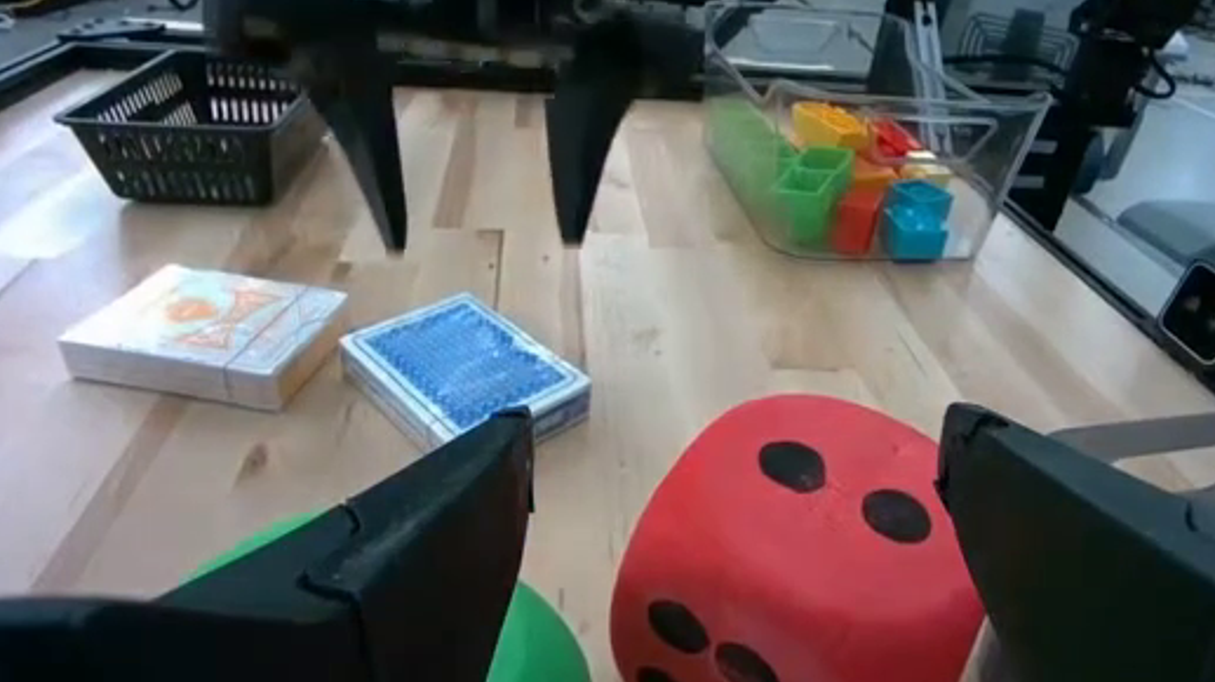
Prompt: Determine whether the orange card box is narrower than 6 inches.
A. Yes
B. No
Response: A.

